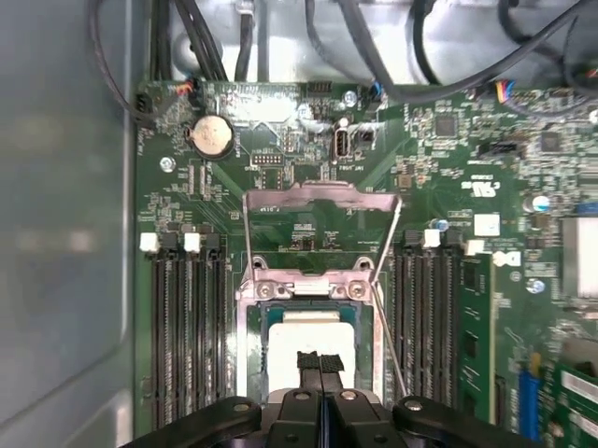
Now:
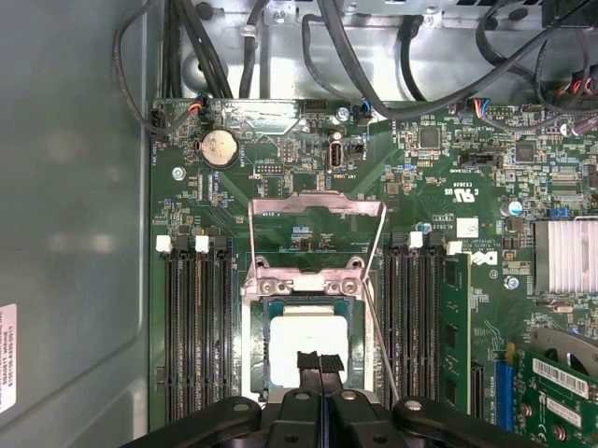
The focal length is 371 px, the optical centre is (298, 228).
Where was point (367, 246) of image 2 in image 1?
[377, 245]
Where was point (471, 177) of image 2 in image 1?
[491, 169]
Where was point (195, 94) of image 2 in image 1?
[186, 77]
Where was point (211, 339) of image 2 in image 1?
[203, 348]
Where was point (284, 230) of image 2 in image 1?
[284, 227]
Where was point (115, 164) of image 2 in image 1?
[92, 152]
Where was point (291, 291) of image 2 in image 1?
[292, 295]
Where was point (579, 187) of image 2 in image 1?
out of view
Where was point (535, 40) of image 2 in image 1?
[564, 16]
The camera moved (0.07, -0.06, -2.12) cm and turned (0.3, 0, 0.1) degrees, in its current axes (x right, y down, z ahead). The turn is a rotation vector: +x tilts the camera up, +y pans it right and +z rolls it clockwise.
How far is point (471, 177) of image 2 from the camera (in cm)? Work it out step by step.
Same point in image 1: (491, 169)
Lens distortion: small
Corrected for the turn = (491, 169) rotated by (-0.3, 0, -0.1) degrees = (491, 171)
Disparity in x = 491 - 471 = 20 px
Pixels from centre = 491 - 298 = 193 px
Depth = (focal length * move right - pixels from centre * move ahead) / disparity = (371 * 0.07 - 193 * (-2.12)) / 20 = (25.97 - (-409.16)) / 20 = 435.13 / 20 = 21.8 cm
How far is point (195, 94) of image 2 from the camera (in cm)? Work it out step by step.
Same point in image 1: (186, 77)
Lens distortion: small
Corrected for the turn = (186, 77) rotated by (-0.3, 0, -0.1) degrees = (186, 79)
Disparity in y = 79 - 94 = -15 px
Pixels from centre = 79 - 228 = -149 px
Depth = (focal length * move down - pixels from centre * move ahead) / disparity = (371 * (-0.06) - (-149) * (-2.12)) / (-15) = (-22.26 - 315.88) / (-15) = -338.14 / (-15) = 22.5 cm
